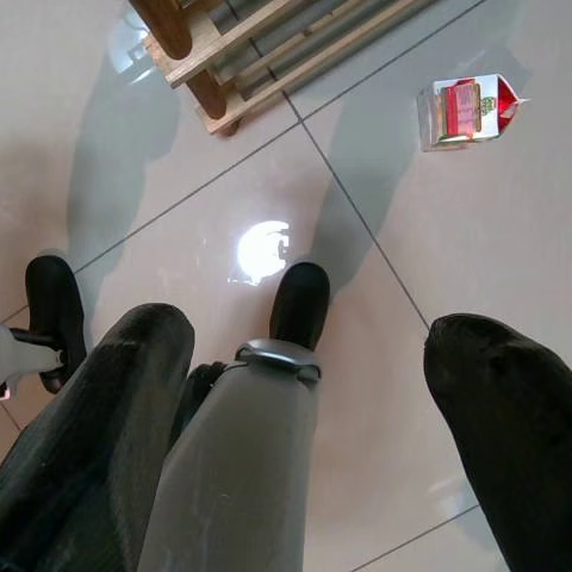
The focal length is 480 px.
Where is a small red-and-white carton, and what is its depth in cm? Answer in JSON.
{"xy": [465, 110], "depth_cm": 53.6}
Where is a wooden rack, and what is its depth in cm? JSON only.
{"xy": [187, 47], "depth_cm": 35.3}
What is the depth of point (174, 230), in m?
0.656
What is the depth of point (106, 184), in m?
0.652
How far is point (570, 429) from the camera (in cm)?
6.3
